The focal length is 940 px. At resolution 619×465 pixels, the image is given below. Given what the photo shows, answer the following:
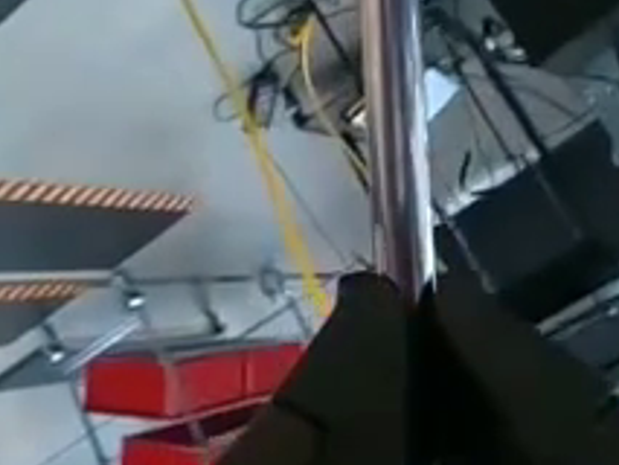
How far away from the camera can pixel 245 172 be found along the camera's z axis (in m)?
3.129

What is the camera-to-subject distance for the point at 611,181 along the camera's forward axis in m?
2.655

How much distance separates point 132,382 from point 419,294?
349.3cm

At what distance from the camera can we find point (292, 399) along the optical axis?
0.243 feet

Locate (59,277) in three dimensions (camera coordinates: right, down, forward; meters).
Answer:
(-0.831, 0.143, 3.157)

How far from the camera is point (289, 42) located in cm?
244.4

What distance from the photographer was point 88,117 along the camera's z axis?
7.548ft

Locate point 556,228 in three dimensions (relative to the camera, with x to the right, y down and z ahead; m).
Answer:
(0.674, -0.016, 2.583)

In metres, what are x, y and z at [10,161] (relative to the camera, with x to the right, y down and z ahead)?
(-0.737, -0.178, 2.310)

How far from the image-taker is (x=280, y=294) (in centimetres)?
438.0

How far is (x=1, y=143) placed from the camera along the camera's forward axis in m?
2.204

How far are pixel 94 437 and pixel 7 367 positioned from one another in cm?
47.7

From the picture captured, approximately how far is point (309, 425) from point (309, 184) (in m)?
3.317

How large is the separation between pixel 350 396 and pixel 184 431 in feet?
11.445

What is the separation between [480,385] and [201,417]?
3.498 metres

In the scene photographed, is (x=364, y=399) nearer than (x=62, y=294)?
Yes

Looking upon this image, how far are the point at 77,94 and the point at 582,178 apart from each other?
1.424 metres

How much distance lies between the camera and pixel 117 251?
321.7 cm

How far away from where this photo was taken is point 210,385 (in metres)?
3.641
